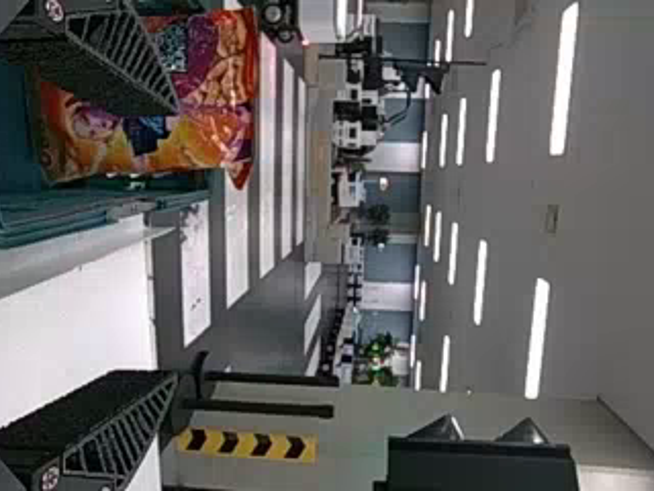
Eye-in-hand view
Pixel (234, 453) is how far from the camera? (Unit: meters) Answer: Roughly 2.49 meters from the viewpoint.
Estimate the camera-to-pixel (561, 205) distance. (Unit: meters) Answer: The depth is 3.80 meters.
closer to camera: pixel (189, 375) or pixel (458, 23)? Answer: Pixel (189, 375) is closest.
